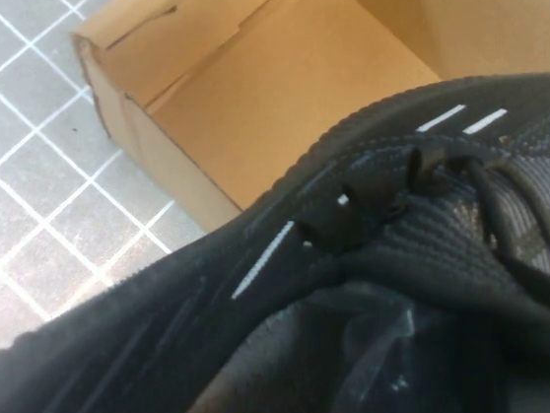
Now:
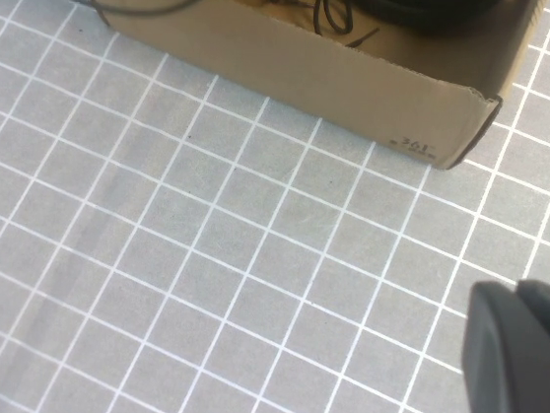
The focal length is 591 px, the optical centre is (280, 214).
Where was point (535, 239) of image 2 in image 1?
out of view
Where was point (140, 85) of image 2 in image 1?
[127, 230]
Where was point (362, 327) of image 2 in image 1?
out of view
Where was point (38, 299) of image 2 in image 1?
out of view
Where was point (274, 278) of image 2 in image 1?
out of view
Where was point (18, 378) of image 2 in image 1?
out of view
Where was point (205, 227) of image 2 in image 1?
out of view
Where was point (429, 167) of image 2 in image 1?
out of view
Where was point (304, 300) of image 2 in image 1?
out of view
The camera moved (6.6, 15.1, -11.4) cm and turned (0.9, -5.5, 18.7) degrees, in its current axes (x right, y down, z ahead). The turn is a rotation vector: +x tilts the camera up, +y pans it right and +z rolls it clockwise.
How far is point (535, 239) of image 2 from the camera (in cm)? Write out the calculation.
Match in image 1: out of view, so can't triangulate
Depth ≈ 45.9 cm
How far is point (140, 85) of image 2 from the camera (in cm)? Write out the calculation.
Match in image 1: (127, 230)
Lens distortion: small
With the camera's turn undone = (127, 230) rotated by (-0.9, 5.5, -18.7) degrees = (199, 277)
Disparity in y = 277 - 85 = 192 px
Pixels from centre = 277 - 214 = 63 px
Depth = (focal length · move down - pixels from centre · move ahead) / disparity = (591 · 15.1 - 63 · (-11.4)) / 192 = (8924.1 - (-718.2)) / 192 = 9642.3 / 192 = 50.2 cm
